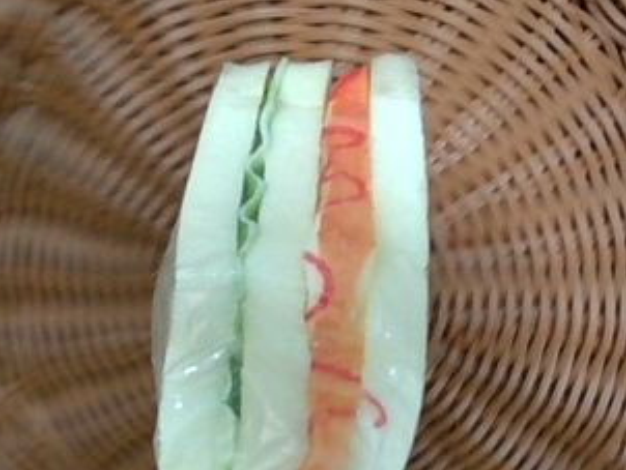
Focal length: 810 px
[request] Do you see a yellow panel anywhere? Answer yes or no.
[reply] no
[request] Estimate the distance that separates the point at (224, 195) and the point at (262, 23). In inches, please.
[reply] 3.8 inches
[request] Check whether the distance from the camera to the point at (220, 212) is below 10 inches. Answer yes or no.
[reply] yes
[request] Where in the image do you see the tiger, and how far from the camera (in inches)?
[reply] This image doesn't seem to have a tiger in it.
